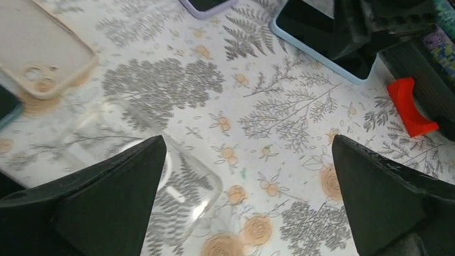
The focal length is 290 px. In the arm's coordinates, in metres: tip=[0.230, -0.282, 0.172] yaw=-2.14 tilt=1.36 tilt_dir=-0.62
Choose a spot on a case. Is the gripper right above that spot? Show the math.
Case: at (22, 38)
Spot straight below the gripper: (207, 196)
Offset right in the picture ≈ -0.207 m
Offset up in the picture ≈ 0.150 m
Picture right, in the arm's axes = (cos(yaw), sin(yaw)) = (cos(-2.14), sin(-2.14)) = (-0.539, -0.842)
Picture up, in the arm's axes = (-sin(yaw), cos(yaw)) = (0.842, -0.539)
Move = offset right × picture right + offset up × picture up = -0.207 × (-0.539, -0.842) + 0.150 × (0.842, -0.539) = (0.238, 0.093) m
Goal = tip + move = (0.230, -0.282) + (0.238, 0.093) = (0.468, -0.189) m
Distance to move = √(0.238² + 0.093²) = 0.256 m
Lined up (within 0.02 m)? 0.256 ≥ 0.02, so no
